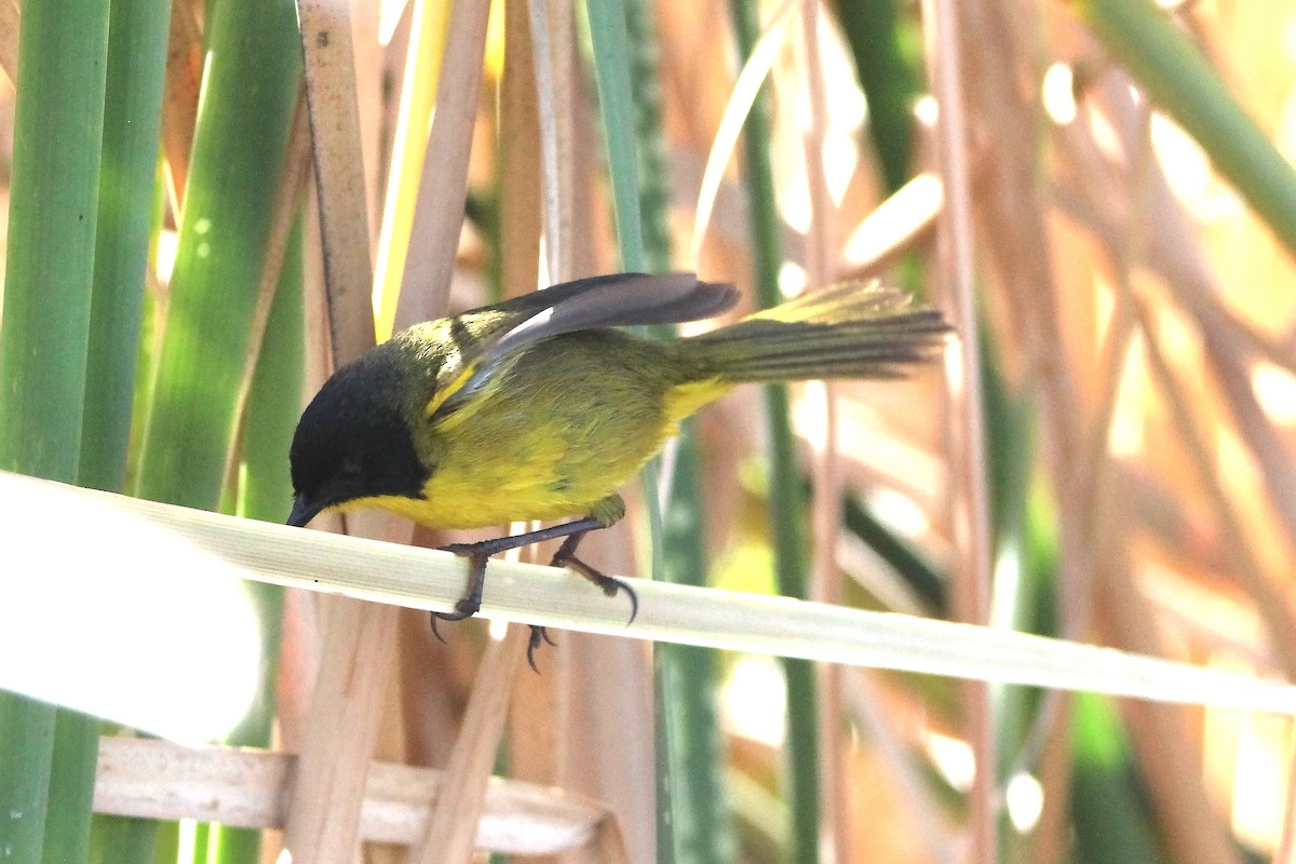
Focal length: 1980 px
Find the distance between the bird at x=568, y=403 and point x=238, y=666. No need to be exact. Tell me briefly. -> 11 centimetres
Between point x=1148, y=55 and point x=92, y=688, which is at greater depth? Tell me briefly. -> point x=1148, y=55
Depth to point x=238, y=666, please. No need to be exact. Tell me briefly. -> Close to 30 centimetres.
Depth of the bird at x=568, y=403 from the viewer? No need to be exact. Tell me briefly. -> The depth is 39 centimetres.
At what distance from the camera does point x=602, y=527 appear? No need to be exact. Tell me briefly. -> Somewhere near 37 centimetres.
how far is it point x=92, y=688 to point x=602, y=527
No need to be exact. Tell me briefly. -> approx 13 centimetres
